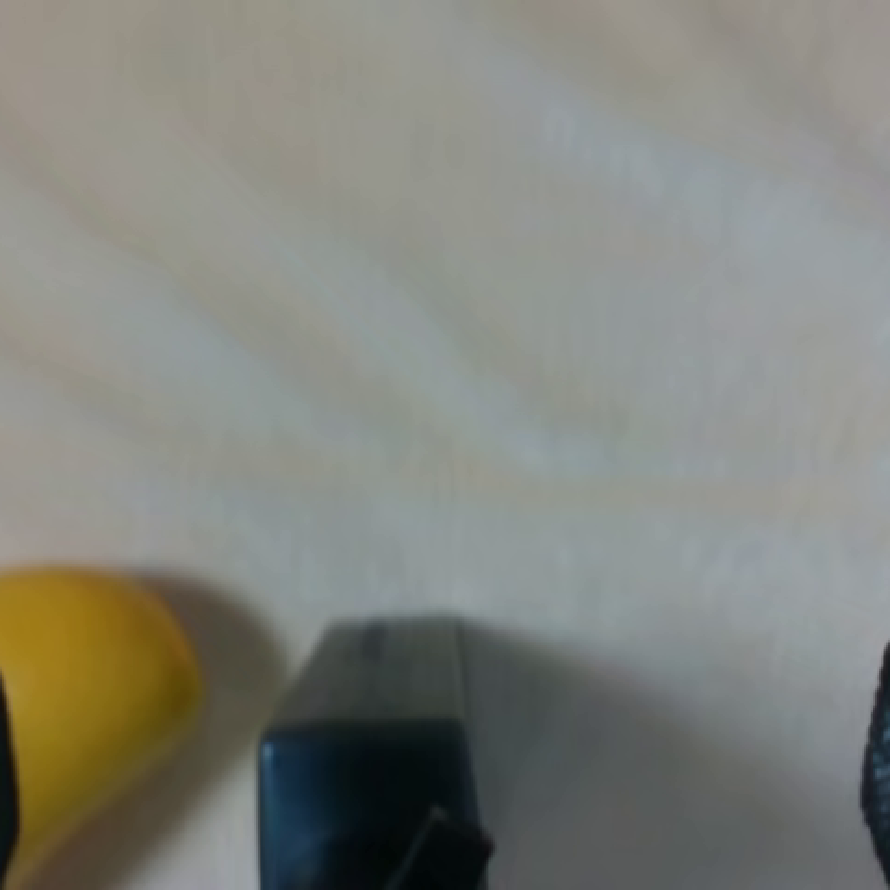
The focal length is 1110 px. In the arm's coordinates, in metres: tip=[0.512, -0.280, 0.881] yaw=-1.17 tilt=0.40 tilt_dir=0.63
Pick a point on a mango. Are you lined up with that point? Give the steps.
Mango: at (49, 686)
Where the gripper would land: (474, 573)
Gap right in the image ≈ -0.089 m
Gap up in the image ≈ -0.019 m
Image right, in the arm's axes = (cos(yaw), sin(yaw)) = (cos(-1.17), sin(-1.17)) = (0.390, -0.921)
Image up, in the arm's axes = (-sin(yaw), cos(yaw)) = (0.921, 0.390)
Move = gap right × image right + gap up × image up = -0.089 × (0.390, -0.921) + (-0.019) × (0.921, 0.390) = (-0.052, 0.075) m
Goal = tip + move = (0.512, -0.280) + (-0.052, 0.075) = (0.460, -0.205) m
Length of the move = √((-0.052)² + 0.075²) = 0.091 m
Lined up (within 0.02 m)? 0.091 ≥ 0.02, so no
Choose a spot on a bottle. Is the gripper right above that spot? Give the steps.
Bottle: at (368, 740)
Where the gripper would land: (474, 573)
Gap right in the image ≈ -0.012 m
Gap up in the image ≈ -0.010 m
Image right, in the arm's axes = (cos(yaw), sin(yaw)) = (cos(-1.17), sin(-1.17)) = (0.390, -0.921)
Image up, in the arm's axes = (-sin(yaw), cos(yaw)) = (0.921, 0.390)
Move = gap right × image right + gap up × image up = -0.012 × (0.390, -0.921) + (-0.010) × (0.921, 0.390) = (-0.014, 0.007) m
Goal = tip + move = (0.512, -0.280) + (-0.014, 0.007) = (0.498, -0.273) m
Length of the move = √((-0.014)² + 0.007²) = 0.016 m
Lined up (within 0.02 m)? 0.016 < 0.02, so yes
